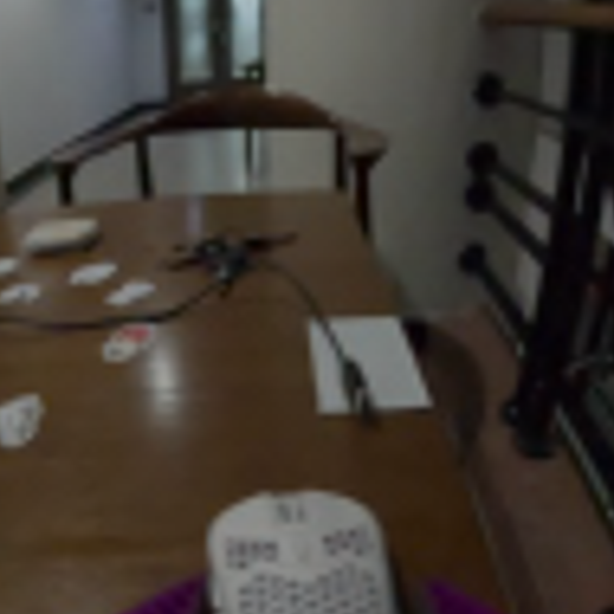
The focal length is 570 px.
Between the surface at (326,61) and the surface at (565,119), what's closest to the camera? the surface at (565,119)
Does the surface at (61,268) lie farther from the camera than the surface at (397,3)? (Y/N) N
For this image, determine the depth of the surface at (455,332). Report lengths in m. 1.63 m
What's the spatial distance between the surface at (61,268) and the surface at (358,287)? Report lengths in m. 0.27 m
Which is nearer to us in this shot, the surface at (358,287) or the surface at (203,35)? the surface at (358,287)
